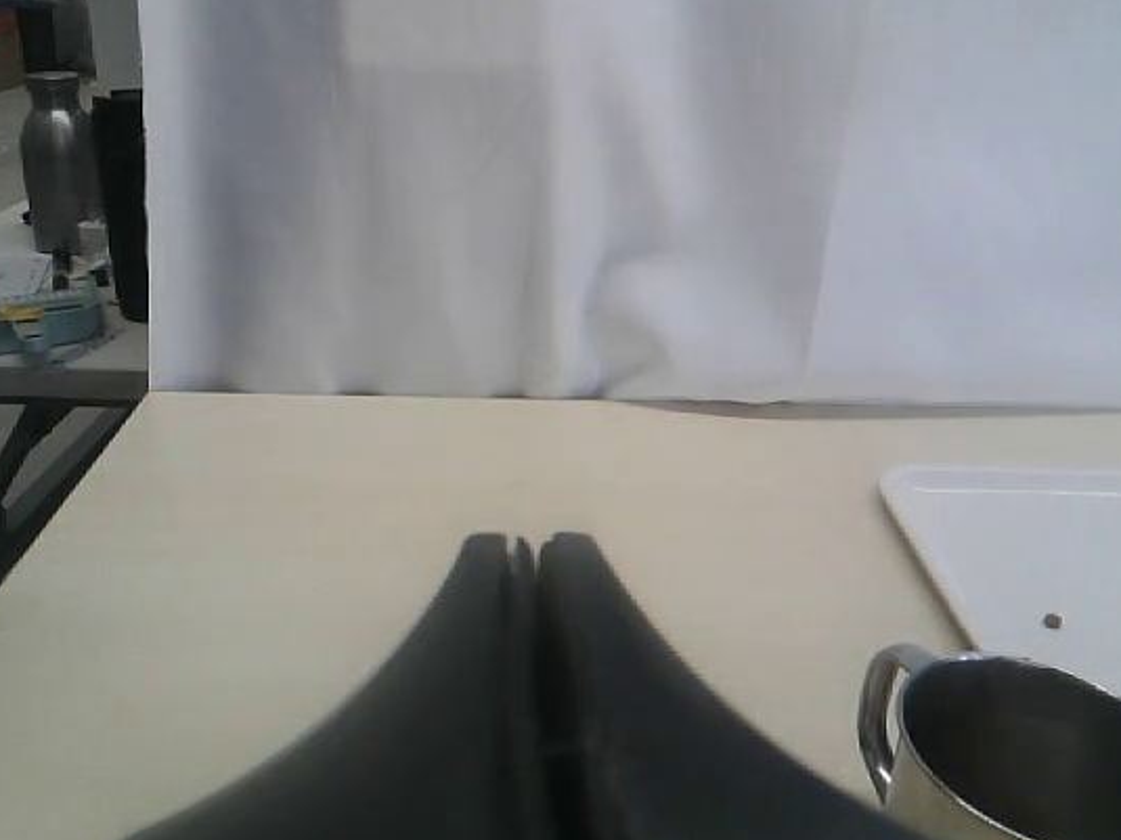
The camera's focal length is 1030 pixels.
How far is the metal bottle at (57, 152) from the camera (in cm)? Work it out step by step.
Real size ≈ 18.1 cm
Edge pixels: (48, 71), (68, 250)
Size in the image = √((68 - 48)² + (250 - 71)²) = 180 px
Depth = focal length × real size / size in the image = 1030 × 18.1 / 180 = 103.6 cm
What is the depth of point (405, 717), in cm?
7.6
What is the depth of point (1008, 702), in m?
0.33
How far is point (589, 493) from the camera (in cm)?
61.2
